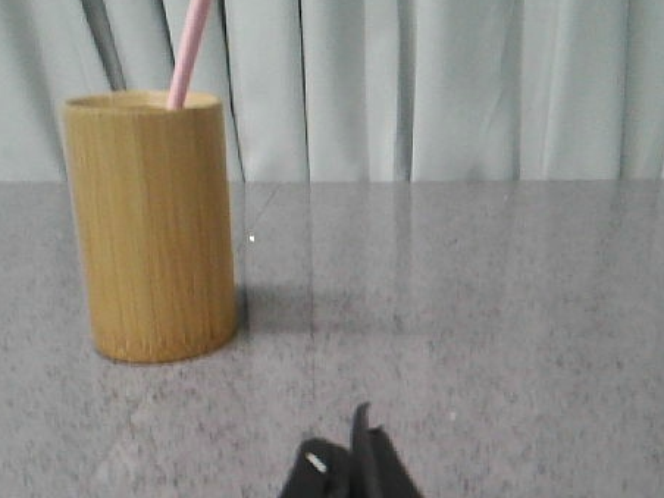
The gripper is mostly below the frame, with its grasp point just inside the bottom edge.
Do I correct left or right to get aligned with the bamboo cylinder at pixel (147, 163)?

To line up with the bamboo cylinder, the gripper must shift left.

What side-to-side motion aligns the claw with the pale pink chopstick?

To be in line with the pale pink chopstick, the fingertips should slide 2.8 inches to the left.

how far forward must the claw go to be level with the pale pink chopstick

The approach-axis offset between the TCP and the pale pink chopstick is 9.9 inches.

